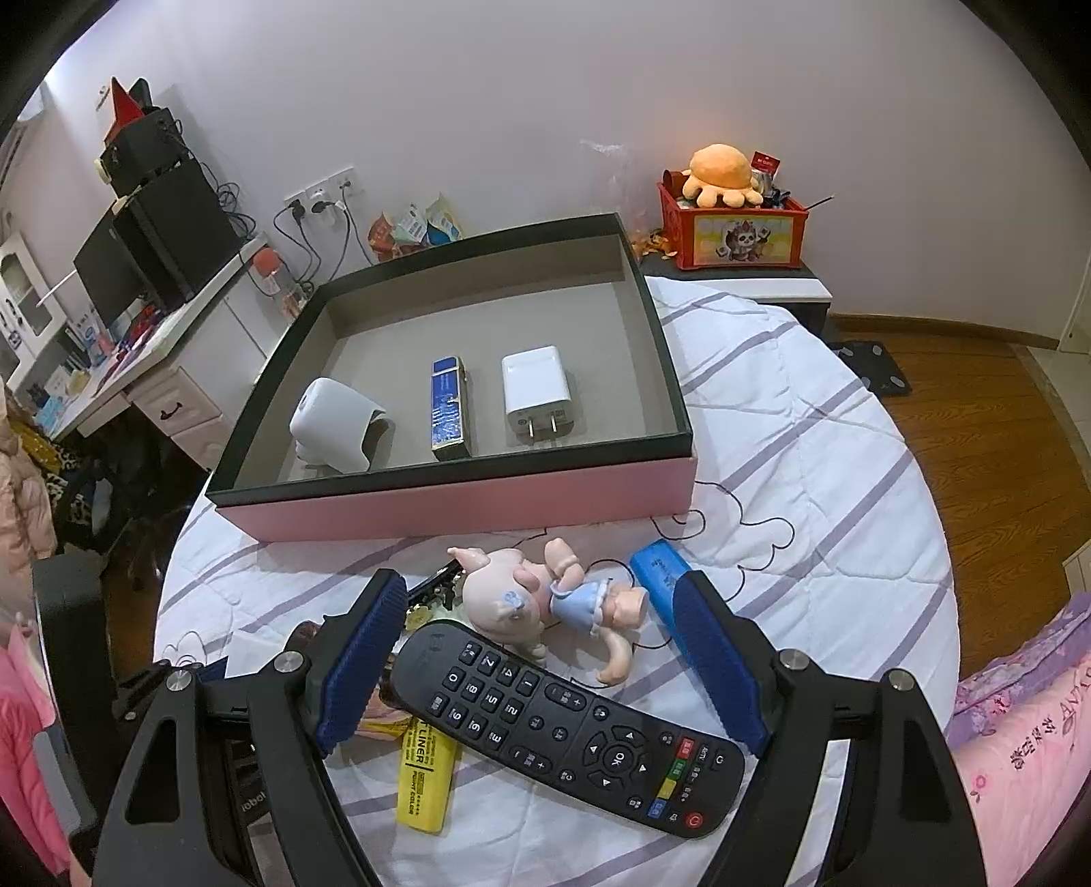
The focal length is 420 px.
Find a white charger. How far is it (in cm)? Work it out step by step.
Location: (536, 386)
Endpoints: (505, 402), (568, 386)
Span in the image = sqrt((568 - 505)^2 + (402 - 386)^2) = 65 px
Actual span: about 3.6 cm
Depth = focal length * actual span / span in the image = 420 * 3.6 / 65 = 23.3 cm
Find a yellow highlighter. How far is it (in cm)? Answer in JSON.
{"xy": [426, 771], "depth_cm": 14.3}
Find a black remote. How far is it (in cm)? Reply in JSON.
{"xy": [661, 774], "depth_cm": 12.5}
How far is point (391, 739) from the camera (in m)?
0.155
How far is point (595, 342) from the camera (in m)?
0.282
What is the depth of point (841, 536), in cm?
16.8
